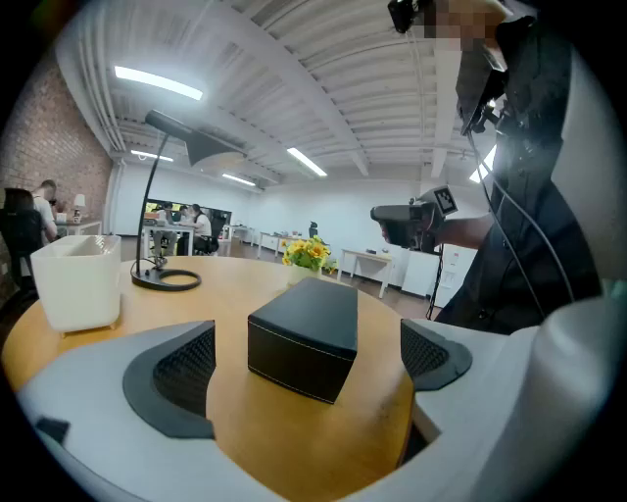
Q1. From the camera, how far is the flat black rectangular box at (303, 337)? Give it in feet. Just the number.
A1. 0.4

Q2. please estimate depth for the point at (355, 226)
Give it in feet. Just the number.
A2. 11.8

Q3. Given 4.3 ft, is the point at (407, 179) nearer the camera than that? (yes/no)
A3. No

Q4. Need to know if the point at (359, 187) is further from the camera than the point at (312, 132). (yes/no)
A4. Yes

Q5. Of the two, the point at (304, 321) and the point at (241, 308), which is closest to the camera?
A5. point at (304, 321)

Q6. I'd like the distance from the camera to the point at (393, 171). Give it in feet. Just the number.
A6. 10.2

Q7. Estimate, in the real 3D scene, the distance from the point at (241, 308) to the flat black rectangular box at (303, 337). Give it in feet. Just the number.
A7. 0.8

Q8. Distance between the point at (407, 179) and the point at (312, 132) please
Give it in feet. Just the number.
A8. 7.7

